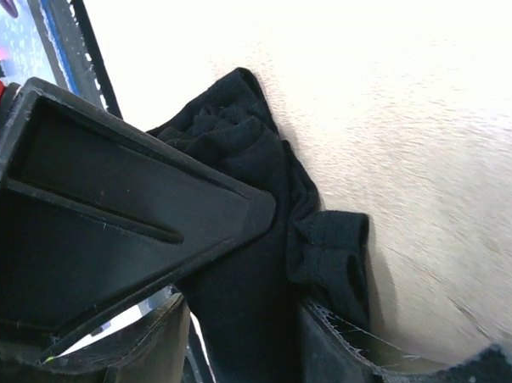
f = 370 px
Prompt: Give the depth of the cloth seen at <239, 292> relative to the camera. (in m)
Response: 0.13 m.

